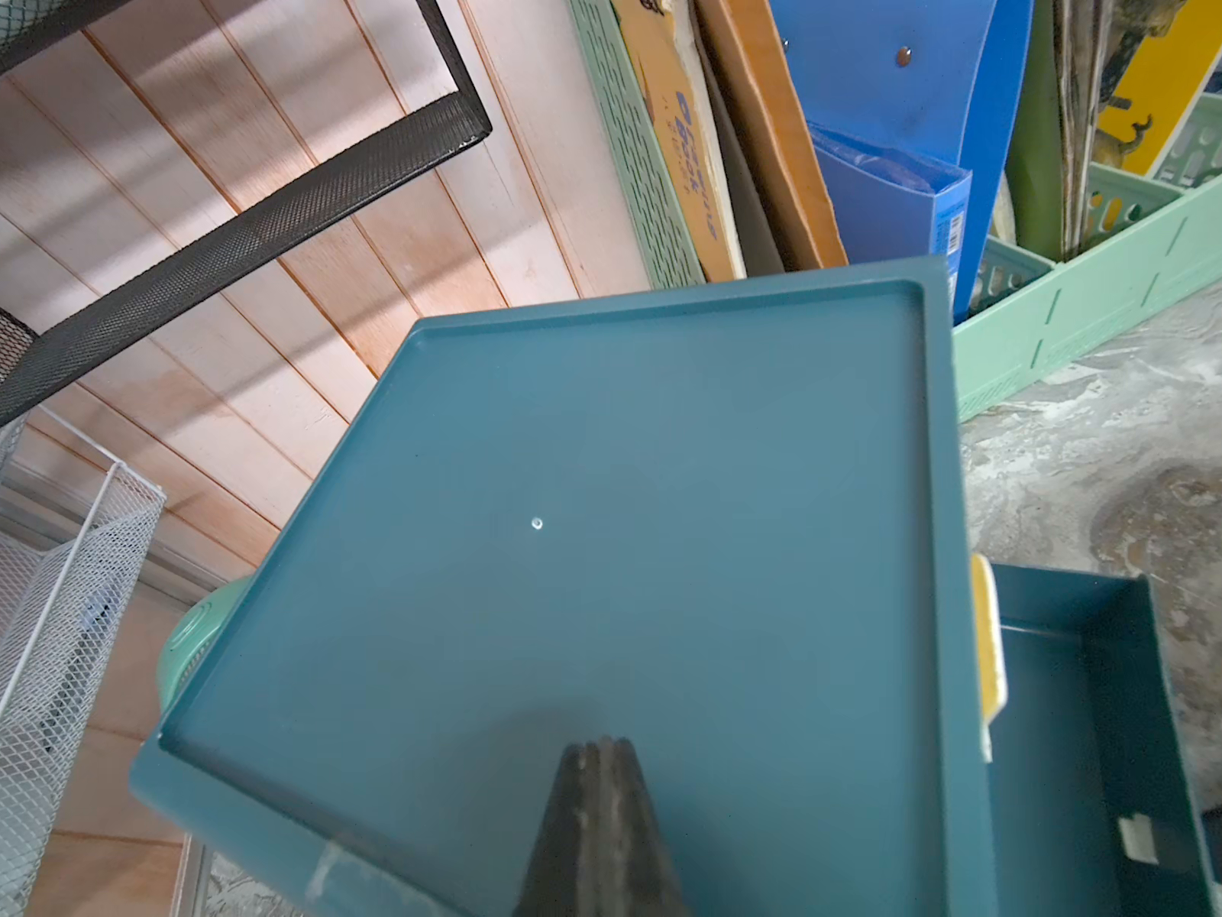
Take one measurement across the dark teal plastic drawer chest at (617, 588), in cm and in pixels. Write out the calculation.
Physical size ≈ 34.7 cm
Endpoints: (248, 588), (1149, 588)
Size in the image = 1149 - 248 = 901 px
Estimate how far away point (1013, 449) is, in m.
0.33
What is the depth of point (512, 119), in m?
0.39
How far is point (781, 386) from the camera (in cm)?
13.9
